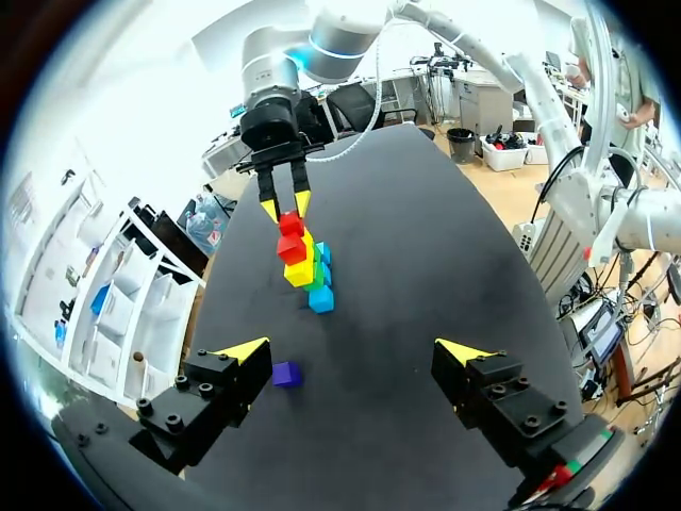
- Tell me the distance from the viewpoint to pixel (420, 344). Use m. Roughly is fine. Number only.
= 0.27
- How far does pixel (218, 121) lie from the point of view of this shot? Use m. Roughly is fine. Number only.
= 2.55
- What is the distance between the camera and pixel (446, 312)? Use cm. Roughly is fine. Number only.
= 29
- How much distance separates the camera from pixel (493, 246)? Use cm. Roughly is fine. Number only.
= 33
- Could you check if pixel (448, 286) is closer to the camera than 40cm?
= Yes.
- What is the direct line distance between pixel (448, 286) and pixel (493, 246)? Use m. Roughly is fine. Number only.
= 0.12
